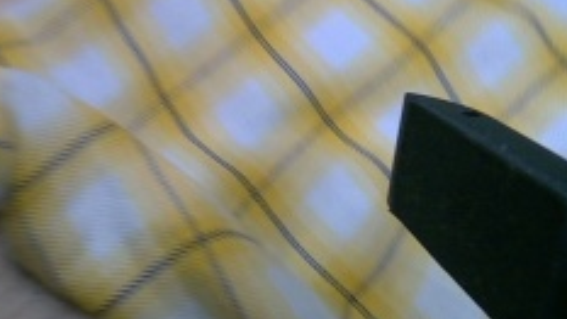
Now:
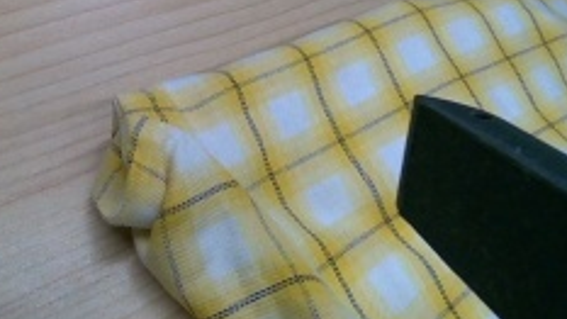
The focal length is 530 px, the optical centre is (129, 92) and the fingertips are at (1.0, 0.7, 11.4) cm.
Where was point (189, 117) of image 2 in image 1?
[40, 50]
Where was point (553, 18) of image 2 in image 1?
out of view
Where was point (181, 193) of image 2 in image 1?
[34, 159]
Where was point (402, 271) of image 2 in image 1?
[351, 183]
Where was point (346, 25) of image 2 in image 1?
out of view
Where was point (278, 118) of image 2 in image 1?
[165, 22]
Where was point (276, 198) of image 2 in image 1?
[174, 127]
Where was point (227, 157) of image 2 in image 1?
[97, 91]
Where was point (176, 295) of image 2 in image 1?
[54, 289]
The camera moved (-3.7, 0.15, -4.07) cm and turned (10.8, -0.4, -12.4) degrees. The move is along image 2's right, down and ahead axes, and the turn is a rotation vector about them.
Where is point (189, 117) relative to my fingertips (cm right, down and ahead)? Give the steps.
In image 1: (40, 50)
Lens distortion: small
Corrected for the turn = (40, 50) rotated by (-10.8, 0.4, 12.4) degrees = (44, 132)
Shift in x = 44 − 189 = -145 px
Pixels from centre = 44 − 129 = -85 px
Depth = (focal length × move right − pixels from centre × move ahead) ÷ shift = (530 × (-3.7) − (-85) × (-4.07)) ÷ (-145) = (-1961 − 345.95) ÷ (-145) = -2306.95 ÷ (-145) = 15.9 cm
Right of the camera = (x − centre x) × depth ÷ focal length = (189 − 129) × 15.9 ÷ 530 = 1.8 cm
Down from the camera = (y − centre y) × depth ÷ focal length = (117 − 92) × 15.9 ÷ 530 = 0.8 cm
From the fingertips = (right, down, depth) − fingertips = (1.8, 0.8, 15.9) − (1.0, 0.7, 11.4) = (0.8, 0.1, 4.5) cm
Between the fingers? no
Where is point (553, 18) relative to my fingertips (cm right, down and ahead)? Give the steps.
In image 1: out of view, so can't triangulate
Estimated depth ≈ 22.9 cm
Right of the camera ≈ 18.5 cm
Down from the camera ≈ -3.3 cm
From the fingertips = (right, down, depth) − fingertips = (18.5, -3.3, 22.9) − (1.0, 0.7, 11.4) = (17.5, -4.0, 11.5) cm
Between the fingers? no
